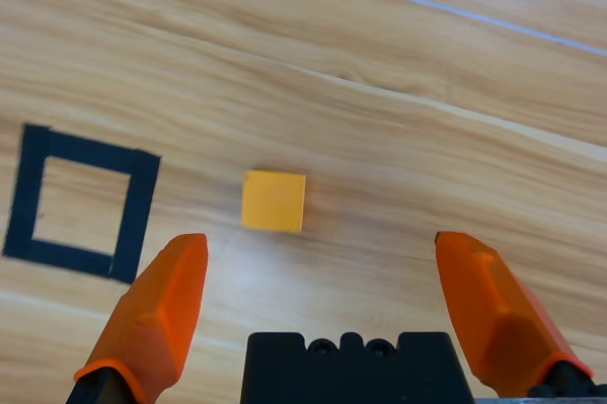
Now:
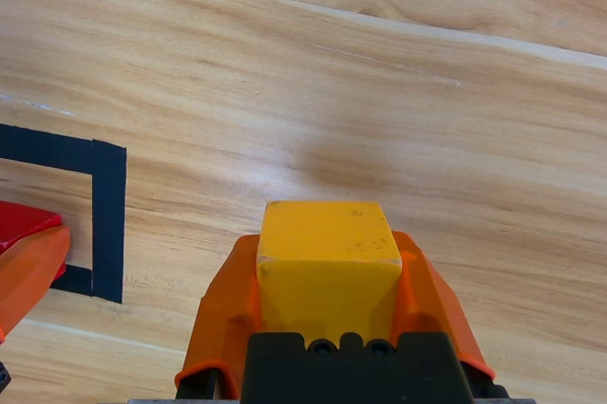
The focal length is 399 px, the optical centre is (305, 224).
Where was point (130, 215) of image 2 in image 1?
[154, 209]
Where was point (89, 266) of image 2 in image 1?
[111, 252]
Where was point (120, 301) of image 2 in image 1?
[132, 284]
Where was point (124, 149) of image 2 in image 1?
[158, 157]
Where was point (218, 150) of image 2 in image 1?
[232, 162]
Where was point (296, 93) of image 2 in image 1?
[292, 125]
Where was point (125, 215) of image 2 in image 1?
[150, 209]
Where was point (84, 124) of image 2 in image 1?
[131, 136]
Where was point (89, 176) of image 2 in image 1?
[128, 176]
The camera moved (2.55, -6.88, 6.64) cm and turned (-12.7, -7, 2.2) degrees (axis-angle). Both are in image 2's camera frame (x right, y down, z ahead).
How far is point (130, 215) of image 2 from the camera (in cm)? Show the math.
Same point in image 1: (154, 209)
Lens distortion: small
Corrected for the turn = (154, 209) rotated by (12.7, 7, -2.2) degrees = (202, 125)
Shift in y = 125 - 215 = -90 px
Pixels from centre = 125 - 224 = -99 px
Depth = (focal length * move down - pixels from centre * move ahead) / shift = (399 * (-6.88) - (-99) * 6.64) / (-90) = (-2745.12 - (-657.36)) / (-90) = -2087.76 / (-90) = 23.2 cm
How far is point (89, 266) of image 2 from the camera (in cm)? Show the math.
Same point in image 1: (111, 252)
Lens distortion: small
Corrected for the turn = (111, 252) rotated by (12.7, 7, -2.2) degrees = (167, 170)
Shift in y = 170 - 266 = -96 px
Pixels from centre = 170 - 224 = -54 px
Depth = (focal length * move down - pixels from centre * move ahead) / shift = (399 * (-6.88) - (-54) * 6.64) / (-96) = (-2745.12 - (-358.56)) / (-96) = -2386.56 / (-96) = 24.9 cm
